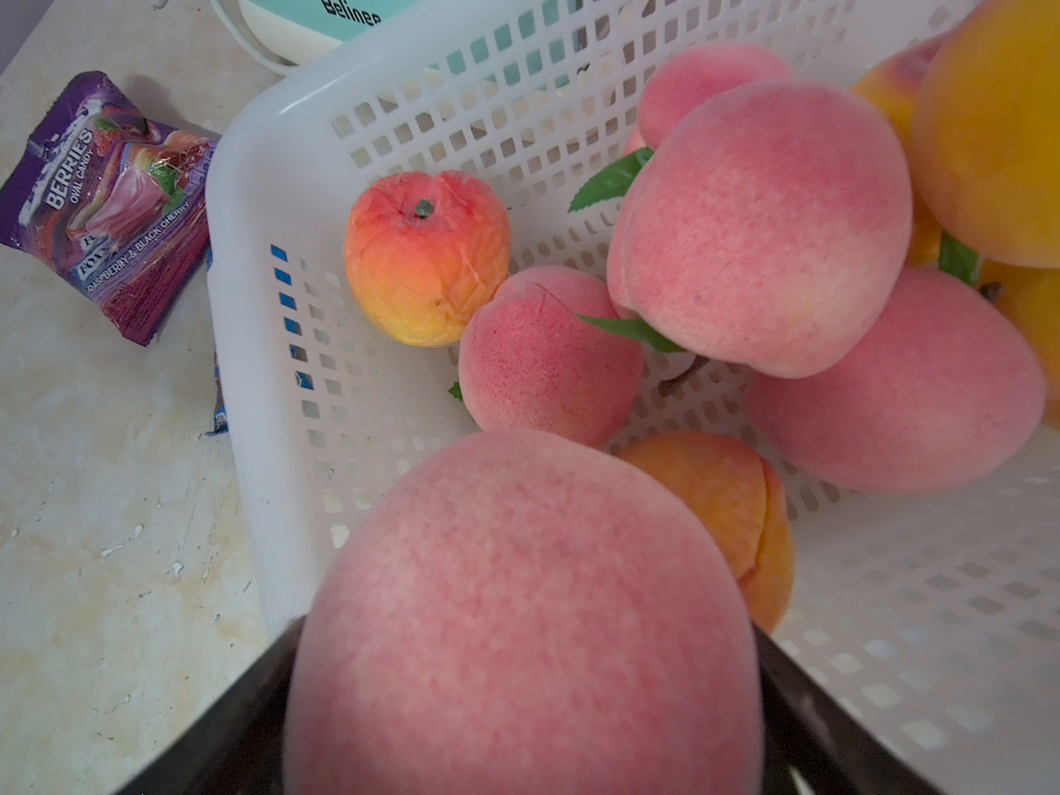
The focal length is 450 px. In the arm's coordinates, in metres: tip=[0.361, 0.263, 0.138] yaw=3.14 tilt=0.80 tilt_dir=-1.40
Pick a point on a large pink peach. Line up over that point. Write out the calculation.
Large pink peach: pixel (430, 686)
Going straight down, the gripper lands at: (518, 638)
Gap right in the picture ~ -0.003 m
Gap up in the picture ~ 0.001 m
Picture right, in the arm's axes = (cos(yaw), sin(yaw)) = (cos(3.14), sin(3.14)) = (-1.000, 0.002)
Picture up, in the arm's axes = (-sin(yaw), cos(yaw)) = (-0.002, -1.000)
Move = gap right * picture right + gap up * picture up = -0.003 * (-1.000, 0.002) + 0.001 * (-0.002, -1.000) = (0.003, -0.001) m
Goal = tip + move = (0.361, 0.263) + (0.003, -0.001) = (0.364, 0.262) m
Length of the move = sqrt(0.003**2 + (-0.001)**2) = 0.003 m
Lined up before the move (within 0.02 m)? 0.003 < 0.02, so yes
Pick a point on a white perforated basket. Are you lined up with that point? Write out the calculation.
White perforated basket: pixel (977, 617)
Going straight down, the gripper lands at: (518, 638)
Gap right in the picture ~ 0.130 m
Gap up in the picture ~ -0.002 m
Picture right, in the arm's axes = (cos(yaw), sin(yaw)) = (cos(3.14), sin(3.14)) = (-1.000, 0.002)
Picture up, in the arm's axes = (-sin(yaw), cos(yaw)) = (-0.002, -1.000)
Move = gap right * picture right + gap up * picture up = 0.130 * (-1.000, 0.002) + (-0.002) * (-0.002, -1.000) = (-0.130, 0.002) m
Goal = tip + move = (0.361, 0.263) + (-0.130, 0.002) = (0.231, 0.265) m
Length of the move = sqrt((-0.130)**2 + 0.002**2) = 0.130 m
Lined up (within 0.02 m)? 0.130 >= 0.02, so no
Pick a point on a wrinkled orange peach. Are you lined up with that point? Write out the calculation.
Wrinkled orange peach: pixel (430, 227)
Going straight down, the gripper lands at: (518, 638)
Gap right in the picture ~ -0.040 m
Gap up in the picture ~ 0.126 m
Picture right, in the arm's axes = (cos(yaw), sin(yaw)) = (cos(3.14), sin(3.14)) = (-1.000, 0.002)
Picture up, in the arm's axes = (-sin(yaw), cos(yaw)) = (-0.002, -1.000)
Move = gap right * picture right + gap up * picture up = -0.040 * (-1.000, 0.002) + 0.126 * (-0.002, -1.000) = (0.040, -0.126) m
Goal = tip + move = (0.361, 0.263) + (0.040, -0.126) = (0.401, 0.137) m
Length of the move = sqrt(0.040**2 + (-0.126)**2) = 0.132 m
Lined up (within 0.02 m)? 0.132 >= 0.02, so no
